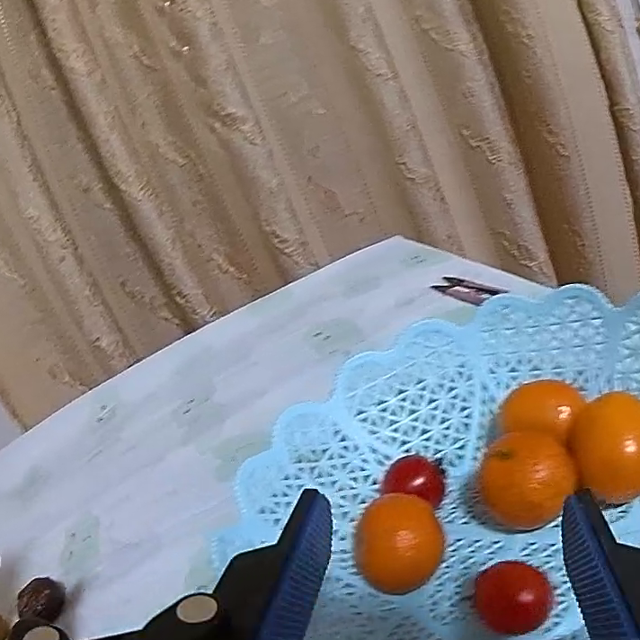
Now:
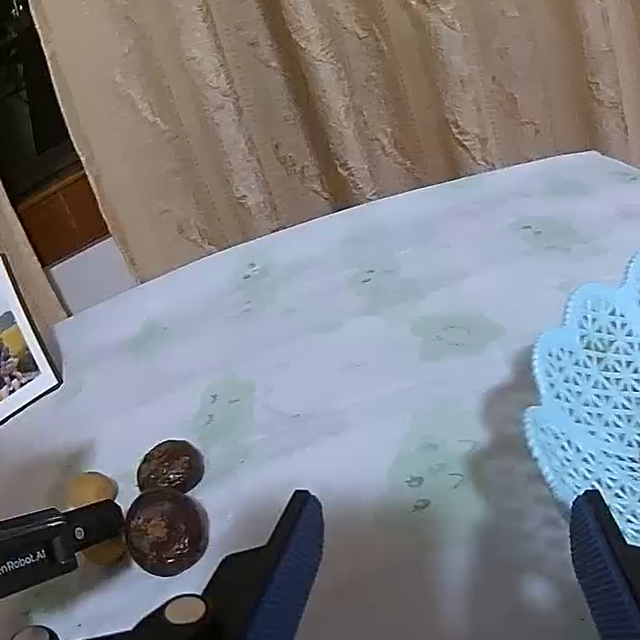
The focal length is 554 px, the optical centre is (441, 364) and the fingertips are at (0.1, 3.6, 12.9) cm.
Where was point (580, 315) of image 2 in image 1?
[287, 434]
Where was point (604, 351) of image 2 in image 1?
[317, 460]
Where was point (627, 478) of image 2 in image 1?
[335, 568]
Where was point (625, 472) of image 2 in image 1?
[334, 563]
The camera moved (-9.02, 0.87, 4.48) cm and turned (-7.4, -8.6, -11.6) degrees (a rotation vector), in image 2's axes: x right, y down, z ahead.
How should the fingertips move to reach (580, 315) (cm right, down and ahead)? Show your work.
In image 1: (287, 434)
Lens distortion: small
Without the rotation = (287, 434) rotated by (7.4, 8.6, 11.6) degrees = (370, 338)
Parallax in x = 370 - 580 = -210 px
Pixels from centre = 370 - 441 = -71 px
Depth = (focal length * move right - pixels from centre * move ahead) / parallax = (554 * (-9.02) - (-71) * 4.48) / (-210) = (-4997.08 - (-318.08)) / (-210) = -4679 / (-210) = 22.3 cm
Right of the camera ≈ 5.7 cm
Down from the camera ≈ -2.1 cm
From the fingertips = (right, down, depth) - fingertips = (5.7, -2.1, 22.3) - (0.1, 3.6, 12.9) = (5.6, -5.7, 9.4) cm
Would closing now pinch that exact spot? no
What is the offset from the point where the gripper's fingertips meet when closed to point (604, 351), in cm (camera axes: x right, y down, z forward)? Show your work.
In image 1: (317, 460)
Lens distortion: small
Without the rotation = (317, 460) rotated by (7.4, 8.6, 11.6) degrees = (394, 369)
Parallax in x = 394 - 604 = -210 px
Pixels from centre = 394 - 441 = -47 px
Depth = (focal length * move right - pixels from centre * move ahead) / parallax = (554 * (-9.02) - (-47) * 4.48) / (-210) = (-4997.08 - (-210.56)) / (-210) = -4786.52 / (-210) = 22.8 cm
Right of the camera ≈ 6.9 cm
Down from the camera ≈ -0.6 cm
From the fingertips = (right, down, depth) - fingertips = (6.9, -0.6, 22.8) - (0.1, 3.6, 12.9) = (6.8, -4.2, 9.9) cm
Would closing now pinch that exact spot? no
